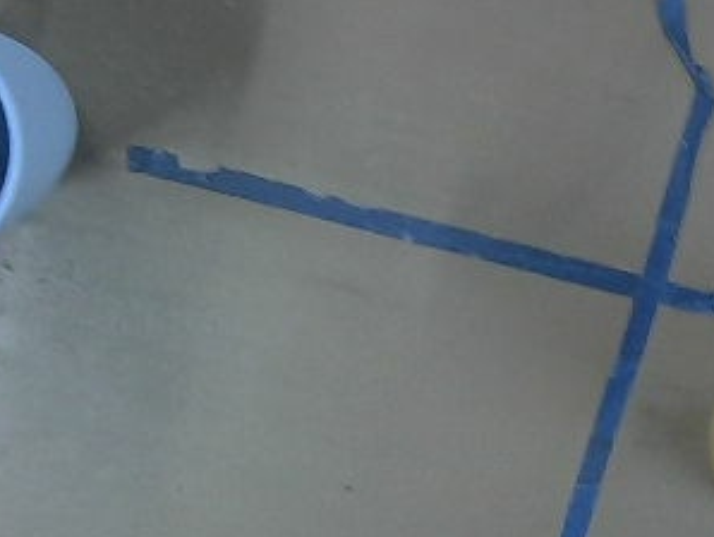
At what distance from the camera does the spot at (377, 248) appear, in millimetres? Roughly is fine. Tell me briefly.
Maybe 431 millimeters.
I need the actual distance from the spot at (27, 99) to the spot at (73, 363), not the on-screen one. (in millimetres) Roughly is fine. Tell me briefly.
My estimate is 140 millimeters.
Using depth, how far is the spot at (588, 1) from the spot at (377, 248), in millimetres? Roughly is fine. Tell me briefly.
Looks like 123 millimeters.
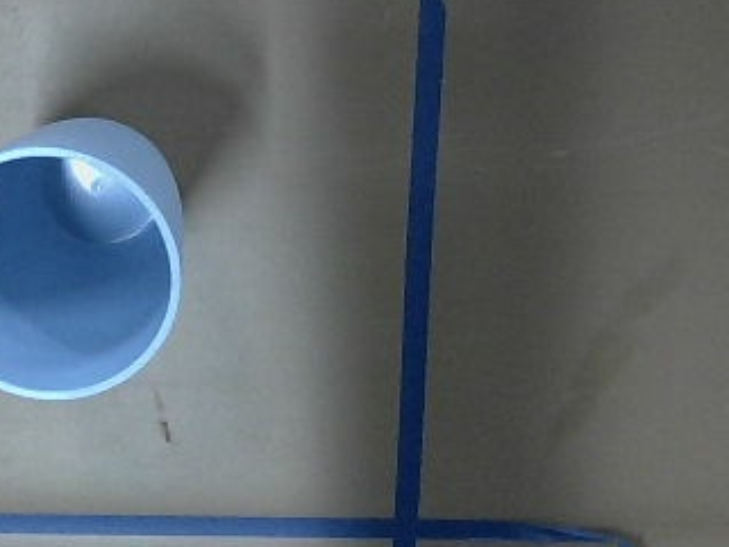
At what distance from the camera does the spot at (185, 514) appear, in millimetres? Roughly is fine. Tell me briefly.
Maybe 453 millimeters.
I need the actual distance from the spot at (557, 39) to the spot at (387, 214), not the on-screen one. (in millimetres) Roughly is fine. Tell me briefly.
My estimate is 91 millimeters.
Using depth, how far is the spot at (55, 300) from the spot at (32, 332), in millimetres? Roughly is fine. Tell me briefly.
Looks like 27 millimeters.
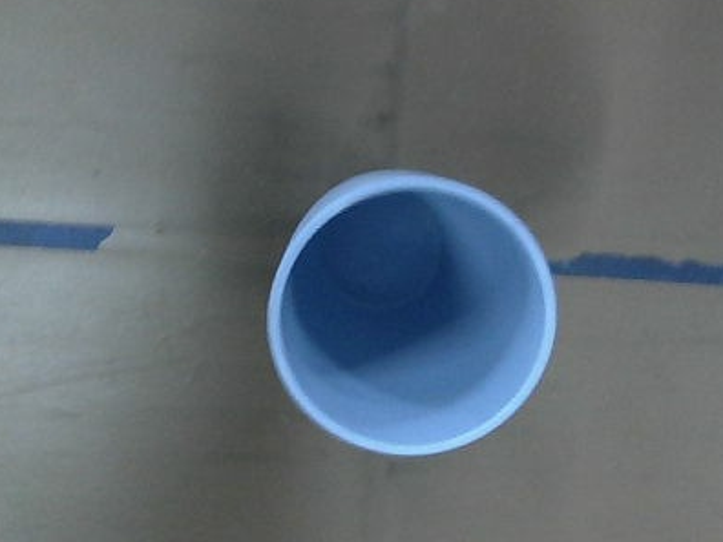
At what distance from the camera does the spot at (422, 407) appear, in millimetres? Roughly is fine. Tell me briefly.
Maybe 261 millimeters.
I need the actual distance from the spot at (618, 420) to the spot at (307, 123), not the on-screen one. (in millimetres) Roughly is fine. Tell me briefly.
My estimate is 178 millimeters.
Using depth, how far is the spot at (422, 407) from the spot at (347, 451), in millimetres? Roughly is fine. Tell me briefly.
Looks like 99 millimeters.
